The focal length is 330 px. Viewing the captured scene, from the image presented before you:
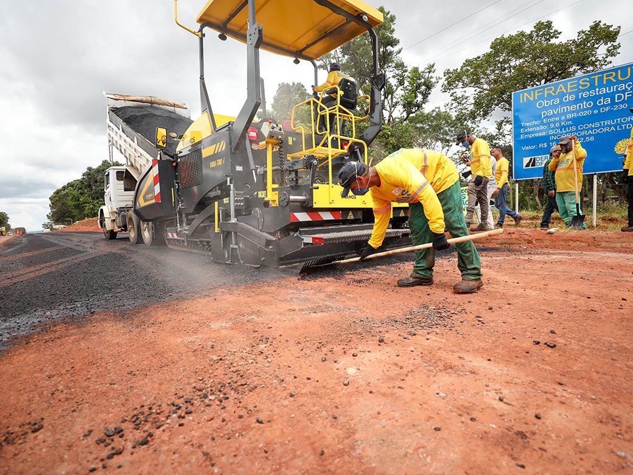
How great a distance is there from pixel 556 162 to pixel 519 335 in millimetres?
6288

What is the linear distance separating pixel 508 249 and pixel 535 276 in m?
2.40

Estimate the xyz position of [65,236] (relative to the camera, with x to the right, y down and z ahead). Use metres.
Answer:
(-12.03, -0.04, 16.35)

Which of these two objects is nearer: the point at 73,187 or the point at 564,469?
the point at 564,469

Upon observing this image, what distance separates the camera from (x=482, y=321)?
2.36 metres

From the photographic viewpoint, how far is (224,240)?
4.95 meters

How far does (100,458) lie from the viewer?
122 centimetres

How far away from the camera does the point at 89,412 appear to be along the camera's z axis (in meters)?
1.48

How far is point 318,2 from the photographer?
13.8 feet

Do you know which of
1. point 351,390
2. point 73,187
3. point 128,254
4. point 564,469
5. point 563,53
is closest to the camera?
point 564,469

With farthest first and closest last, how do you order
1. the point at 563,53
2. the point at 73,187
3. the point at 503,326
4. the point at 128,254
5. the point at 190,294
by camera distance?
the point at 73,187 → the point at 563,53 → the point at 128,254 → the point at 190,294 → the point at 503,326

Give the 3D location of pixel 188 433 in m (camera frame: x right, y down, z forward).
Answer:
(-0.50, 0.77, 1.32)

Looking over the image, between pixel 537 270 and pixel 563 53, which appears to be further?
pixel 563 53

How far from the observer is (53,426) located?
1.40 metres

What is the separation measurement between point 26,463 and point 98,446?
214mm

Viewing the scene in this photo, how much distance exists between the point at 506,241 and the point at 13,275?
8.52m

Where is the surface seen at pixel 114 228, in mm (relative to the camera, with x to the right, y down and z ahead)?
(-6926, -302, 11640)

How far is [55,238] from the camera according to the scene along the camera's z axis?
15.1 meters

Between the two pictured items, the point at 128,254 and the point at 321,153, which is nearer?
the point at 321,153

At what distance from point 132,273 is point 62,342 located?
2711 millimetres

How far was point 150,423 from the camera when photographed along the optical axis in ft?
4.55

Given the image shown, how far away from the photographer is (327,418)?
1.36 metres

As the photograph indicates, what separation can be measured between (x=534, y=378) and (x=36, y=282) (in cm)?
559
